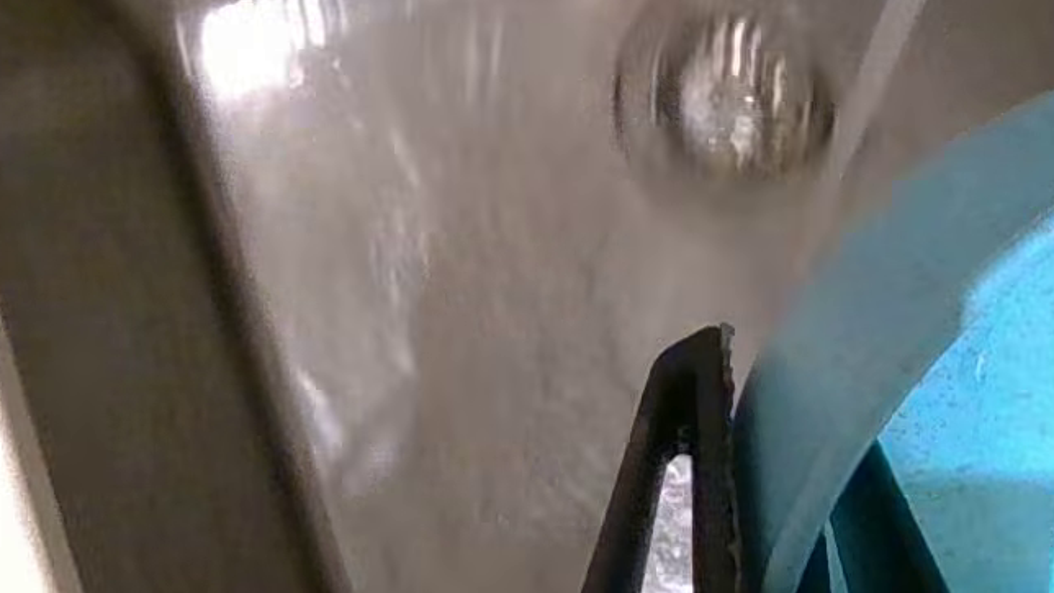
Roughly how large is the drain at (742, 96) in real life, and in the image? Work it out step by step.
Physical span ≈ 9.2 cm
Edge pixels: (617, 96), (827, 96)
Span in the image = 827 - 617 = 210 px
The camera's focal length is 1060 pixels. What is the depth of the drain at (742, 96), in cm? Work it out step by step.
Distance from the camera = focal length × physical span / span in the image = 1060 × 9.2 / 210 = 46.4 cm
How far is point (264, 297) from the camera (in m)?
0.44
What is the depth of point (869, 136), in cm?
46.3
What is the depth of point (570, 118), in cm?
46.0
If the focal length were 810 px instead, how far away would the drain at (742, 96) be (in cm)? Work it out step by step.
Distance from the camera = focal length × physical span / span in the image = 810 × 9.2 / 210 = 35.5 cm
